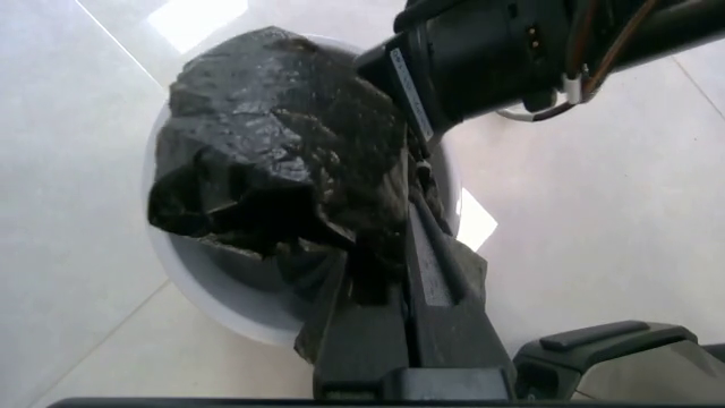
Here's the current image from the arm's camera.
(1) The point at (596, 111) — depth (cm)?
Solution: 66.4 centimetres
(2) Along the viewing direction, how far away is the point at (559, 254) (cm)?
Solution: 60.9 centimetres
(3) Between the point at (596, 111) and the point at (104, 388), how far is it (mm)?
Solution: 848 millimetres
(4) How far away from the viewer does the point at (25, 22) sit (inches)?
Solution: 18.2 inches
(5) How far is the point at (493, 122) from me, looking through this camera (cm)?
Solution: 61.1 centimetres
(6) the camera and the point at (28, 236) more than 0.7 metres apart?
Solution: nope
